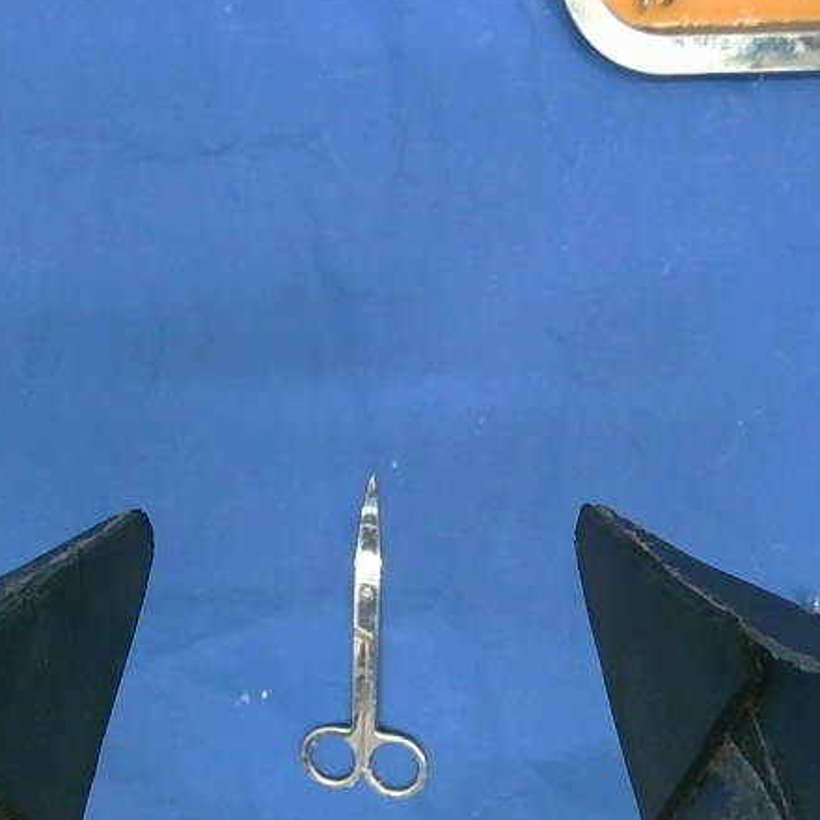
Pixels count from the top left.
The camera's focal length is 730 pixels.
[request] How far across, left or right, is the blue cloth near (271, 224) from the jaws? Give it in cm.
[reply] 4.1 cm to the left, roughly.
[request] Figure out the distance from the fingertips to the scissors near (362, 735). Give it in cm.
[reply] My estimate: 19.4 cm.
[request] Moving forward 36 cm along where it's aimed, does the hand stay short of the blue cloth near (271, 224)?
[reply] No
